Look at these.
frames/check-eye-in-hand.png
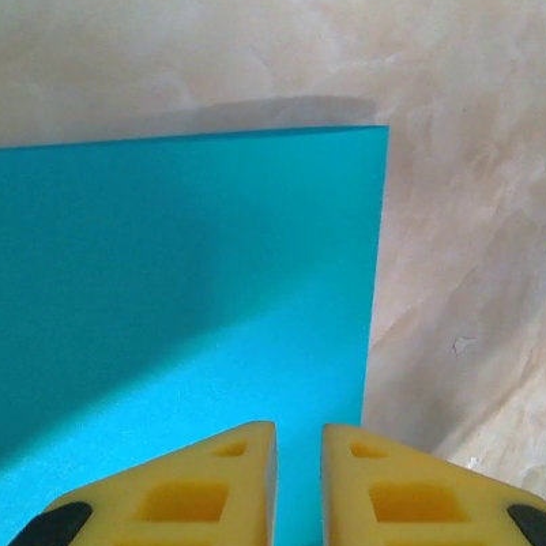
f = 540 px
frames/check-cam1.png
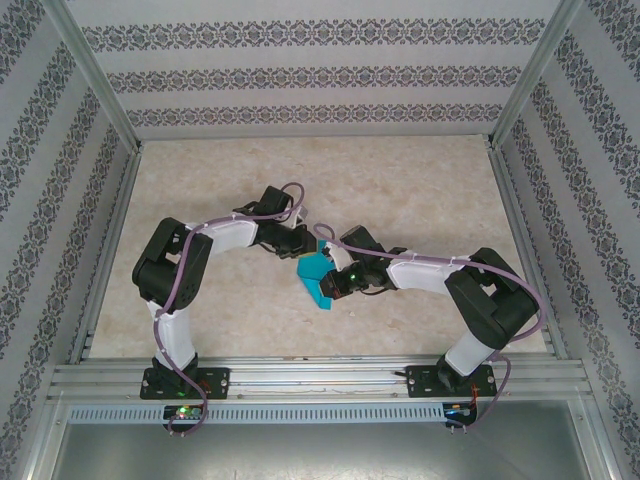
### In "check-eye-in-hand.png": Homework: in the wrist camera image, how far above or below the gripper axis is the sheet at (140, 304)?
Up 20 millimeters.

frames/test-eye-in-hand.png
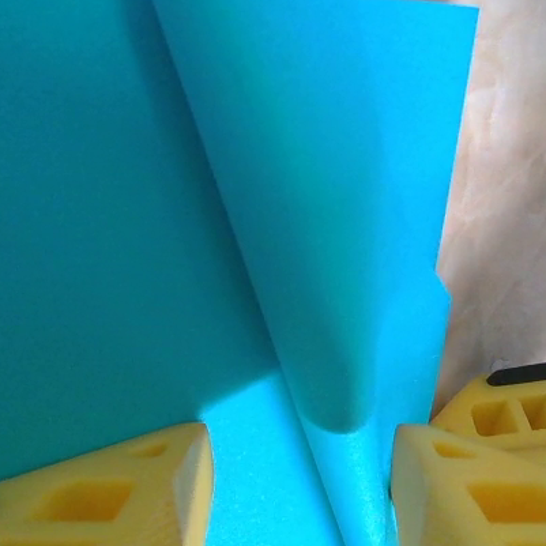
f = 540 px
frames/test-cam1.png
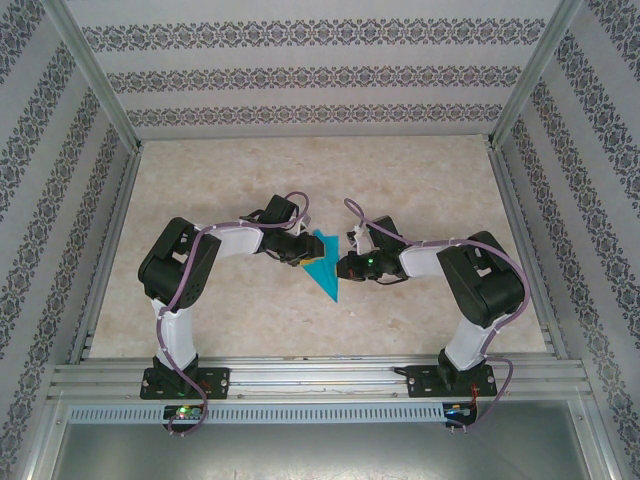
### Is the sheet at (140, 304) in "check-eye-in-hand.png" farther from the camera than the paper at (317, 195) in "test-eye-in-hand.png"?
Yes.

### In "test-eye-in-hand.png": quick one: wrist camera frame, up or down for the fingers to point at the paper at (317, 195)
Up.

